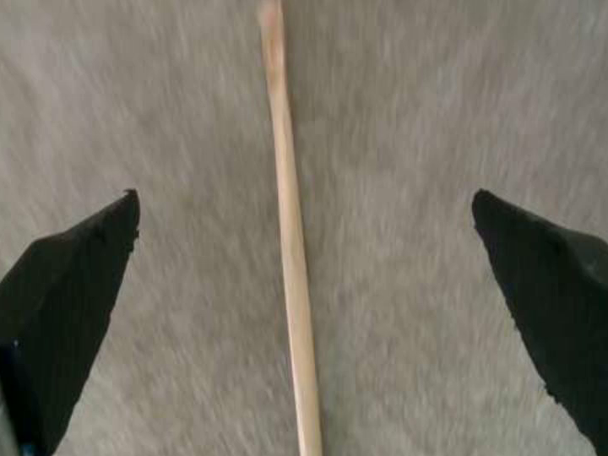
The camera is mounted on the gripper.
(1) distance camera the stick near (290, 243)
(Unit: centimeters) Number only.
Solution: 23.1
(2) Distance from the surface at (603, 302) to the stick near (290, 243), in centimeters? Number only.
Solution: 16.3
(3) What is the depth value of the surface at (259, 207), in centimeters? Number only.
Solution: 24.4
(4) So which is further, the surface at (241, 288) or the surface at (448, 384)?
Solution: surface at (241, 288)
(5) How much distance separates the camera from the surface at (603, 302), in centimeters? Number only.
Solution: 8.2
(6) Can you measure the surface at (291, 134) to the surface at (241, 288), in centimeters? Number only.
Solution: 7.7
